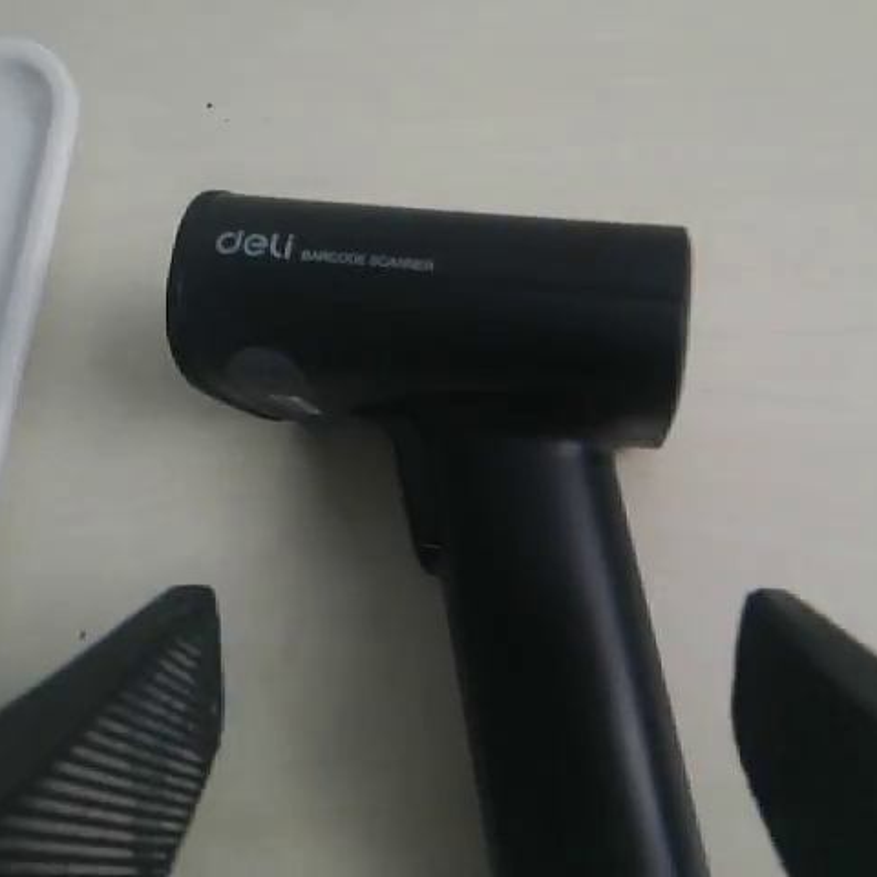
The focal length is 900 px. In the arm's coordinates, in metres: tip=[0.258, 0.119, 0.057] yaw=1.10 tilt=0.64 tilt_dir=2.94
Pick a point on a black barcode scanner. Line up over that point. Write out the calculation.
Black barcode scanner: pixel (496, 368)
Spot straight below the gripper: (517, 641)
Error right in the picture ≈ -0.003 m
Error up in the picture ≈ 0.049 m
Picture right, in the arm's axes = (cos(yaw), sin(yaw)) = (cos(1.10), sin(1.10)) = (0.454, 0.891)
Picture up, in the arm's axes = (-sin(yaw), cos(yaw)) = (-0.891, 0.454)
Move = error right × picture right + error up × picture up = -0.003 × (0.454, 0.891) + 0.049 × (-0.891, 0.454) = (-0.045, 0.020) m
New position = tip + move = (0.258, 0.119) + (-0.045, 0.020) = (0.213, 0.139) m
Length of the move = √((-0.045)² + 0.020²) = 0.049 m
Lined up already (within 0.02 m)? 0.049 ≥ 0.02, so no
